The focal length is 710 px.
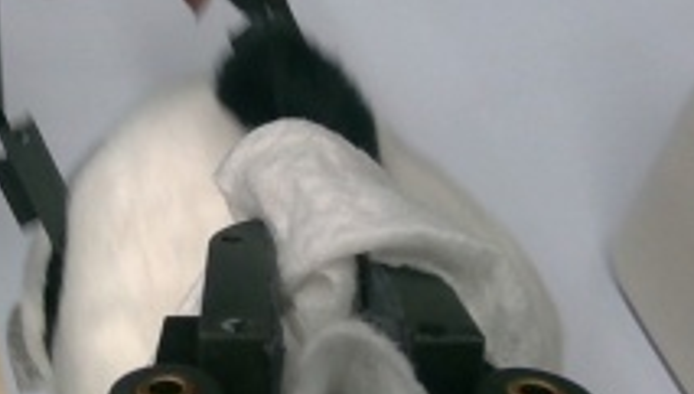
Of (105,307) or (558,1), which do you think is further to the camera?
(558,1)

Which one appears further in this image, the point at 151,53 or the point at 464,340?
the point at 151,53

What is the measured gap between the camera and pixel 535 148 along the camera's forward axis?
393 millimetres

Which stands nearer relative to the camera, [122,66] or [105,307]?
[105,307]

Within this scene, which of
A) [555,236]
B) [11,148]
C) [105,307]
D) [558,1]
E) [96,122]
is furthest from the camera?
[558,1]

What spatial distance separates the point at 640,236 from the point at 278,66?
0.713 ft

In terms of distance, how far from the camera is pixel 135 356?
0.347ft

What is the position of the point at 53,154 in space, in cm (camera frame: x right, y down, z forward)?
(-17.0, -2.5, 39.3)

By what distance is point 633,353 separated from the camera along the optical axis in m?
0.331

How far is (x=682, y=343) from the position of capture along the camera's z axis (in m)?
0.307

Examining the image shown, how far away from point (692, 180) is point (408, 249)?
0.204 meters

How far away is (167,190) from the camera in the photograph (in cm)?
11.7

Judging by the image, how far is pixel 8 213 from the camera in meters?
0.370

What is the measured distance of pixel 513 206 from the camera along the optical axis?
373 mm

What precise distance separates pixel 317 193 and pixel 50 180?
0.259ft

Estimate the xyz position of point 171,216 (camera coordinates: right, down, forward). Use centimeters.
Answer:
(-2.9, 0.3, 11.3)

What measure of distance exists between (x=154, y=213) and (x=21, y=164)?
0.054 metres

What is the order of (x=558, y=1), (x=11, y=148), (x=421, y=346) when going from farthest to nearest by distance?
1. (x=558, y=1)
2. (x=11, y=148)
3. (x=421, y=346)

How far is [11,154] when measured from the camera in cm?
14.8

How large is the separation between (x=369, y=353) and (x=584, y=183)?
32.1cm

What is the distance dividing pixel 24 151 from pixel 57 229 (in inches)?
0.74

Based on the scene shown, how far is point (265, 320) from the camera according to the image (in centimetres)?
7.7

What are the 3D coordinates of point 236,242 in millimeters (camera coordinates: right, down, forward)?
(-15, 6, 96)
